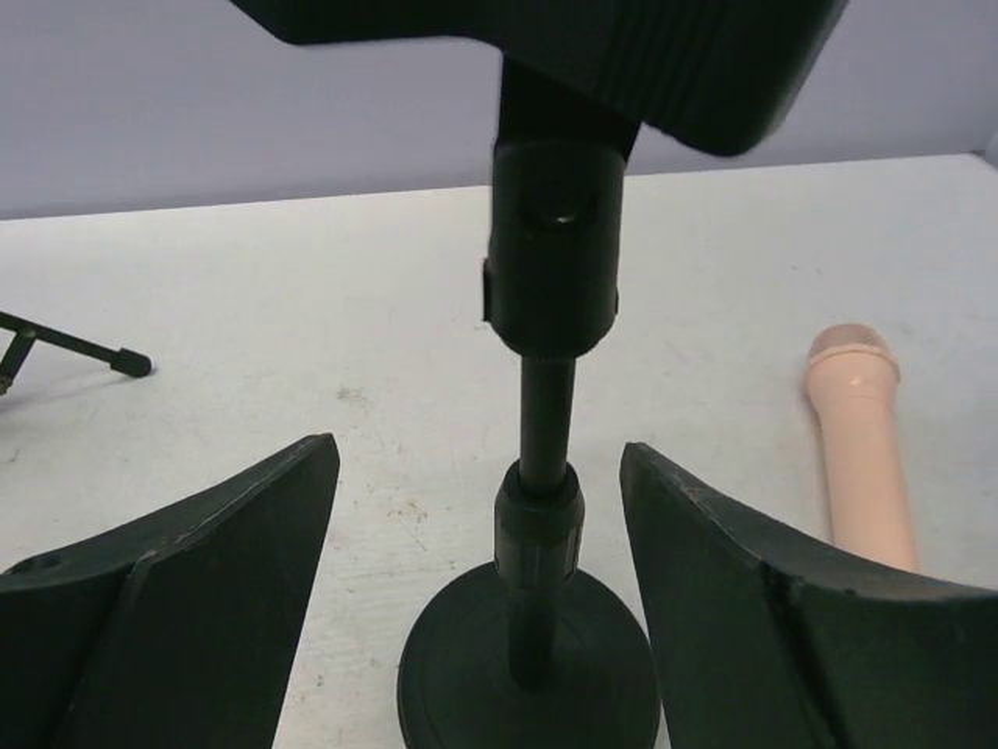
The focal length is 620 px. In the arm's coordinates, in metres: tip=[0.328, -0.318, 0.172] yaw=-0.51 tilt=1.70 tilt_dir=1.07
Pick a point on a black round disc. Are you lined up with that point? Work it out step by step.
Black round disc: pixel (459, 695)
Spot straight below the gripper: (477, 683)
Gap right in the picture ≈ -0.008 m
Gap up in the picture ≈ -0.004 m
Picture right, in the arm's axes = (cos(yaw), sin(yaw)) = (cos(-0.51), sin(-0.51)) = (0.873, -0.488)
Picture up, in the arm's axes = (-sin(yaw), cos(yaw)) = (0.488, 0.873)
Move = gap right × picture right + gap up × picture up = -0.008 × (0.873, -0.488) + (-0.004) × (0.488, 0.873) = (-0.009, 0.000) m
Target = tip + move = (0.328, -0.318) + (-0.009, 0.000) = (0.319, -0.318) m
Distance to move = √((-0.009)² + 0.000²) = 0.009 m
Lined up (within 0.02 m)? 0.009 < 0.02, so yes
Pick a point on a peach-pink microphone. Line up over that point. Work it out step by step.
Peach-pink microphone: pixel (853, 375)
Spot straight below the gripper: (477, 683)
Gap right in the picture ≈ 0.201 m
Gap up in the picture ≈ 0.153 m
Picture right, in the arm's axes = (cos(yaw), sin(yaw)) = (cos(-0.51), sin(-0.51)) = (0.873, -0.488)
Picture up, in the arm's axes = (-sin(yaw), cos(yaw)) = (0.488, 0.873)
Move = gap right × picture right + gap up × picture up = 0.201 × (0.873, -0.488) + 0.153 × (0.488, 0.873) = (0.250, 0.035) m
Target = tip + move = (0.328, -0.318) + (0.250, 0.035) = (0.578, -0.283) m
Distance to move = √(0.250² + 0.035²) = 0.252 m
Already lined up (within 0.02 m)? 0.252 ≥ 0.02, so no
